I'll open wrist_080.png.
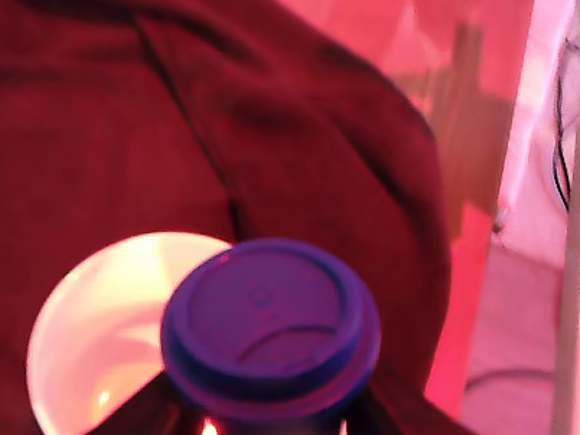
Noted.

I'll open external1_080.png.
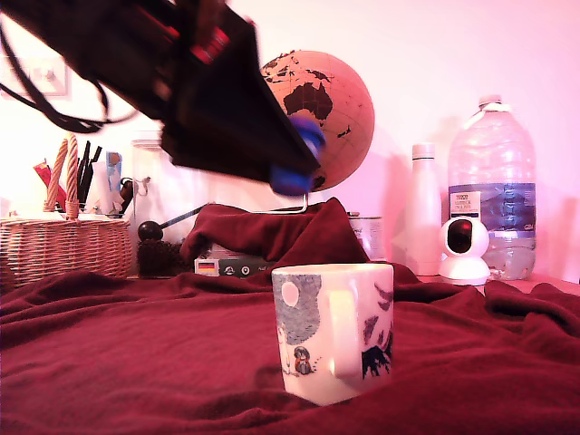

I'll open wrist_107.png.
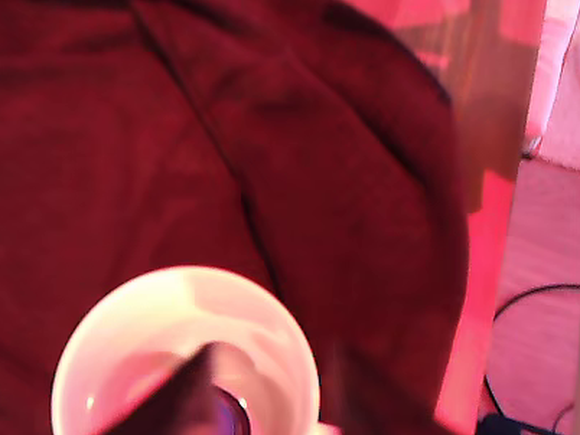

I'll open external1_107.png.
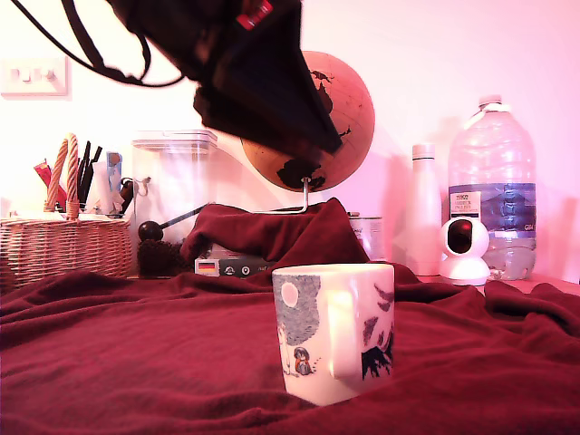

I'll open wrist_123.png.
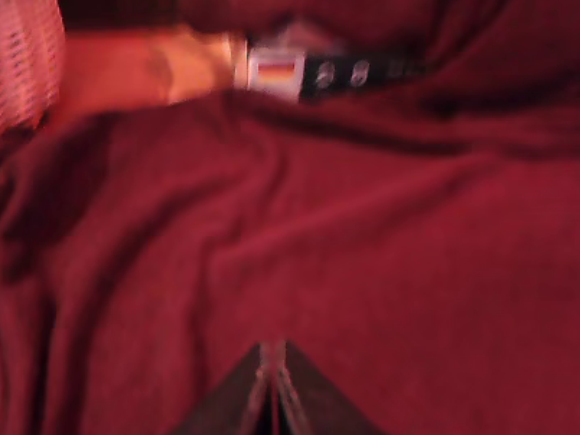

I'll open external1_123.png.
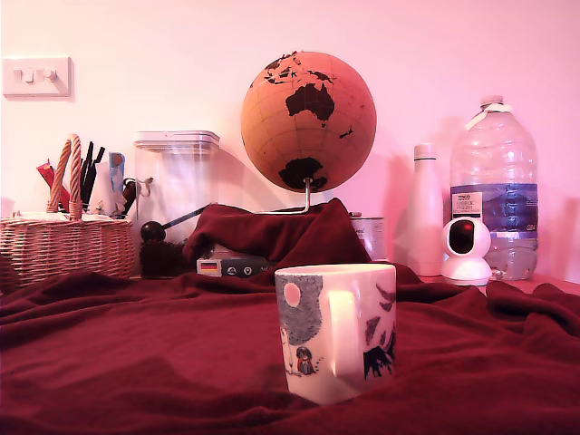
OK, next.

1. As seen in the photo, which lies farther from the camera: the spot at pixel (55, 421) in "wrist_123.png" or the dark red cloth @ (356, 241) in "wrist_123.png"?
The dark red cloth @ (356, 241) in "wrist_123.png".
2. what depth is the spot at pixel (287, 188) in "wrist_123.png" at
43.0 centimetres.
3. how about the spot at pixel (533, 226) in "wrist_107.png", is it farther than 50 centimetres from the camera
Yes.
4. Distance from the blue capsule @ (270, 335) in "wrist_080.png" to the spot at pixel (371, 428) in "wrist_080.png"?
2.5 centimetres.
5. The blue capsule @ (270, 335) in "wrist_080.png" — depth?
8.9 centimetres.
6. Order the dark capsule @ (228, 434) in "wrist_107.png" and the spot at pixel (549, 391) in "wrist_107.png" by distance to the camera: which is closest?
The dark capsule @ (228, 434) in "wrist_107.png".
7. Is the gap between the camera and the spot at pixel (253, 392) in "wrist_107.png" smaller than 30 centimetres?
Yes.
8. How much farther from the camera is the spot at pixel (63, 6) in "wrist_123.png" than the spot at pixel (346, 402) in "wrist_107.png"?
42.6 centimetres.
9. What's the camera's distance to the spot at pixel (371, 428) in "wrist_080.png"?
10.0 centimetres.
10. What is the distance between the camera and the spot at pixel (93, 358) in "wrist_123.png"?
32.0 centimetres.
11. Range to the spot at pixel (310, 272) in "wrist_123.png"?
37.9 centimetres.
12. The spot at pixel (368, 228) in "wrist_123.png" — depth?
41.0 centimetres.
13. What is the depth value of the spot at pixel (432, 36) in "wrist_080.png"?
43.2 centimetres.
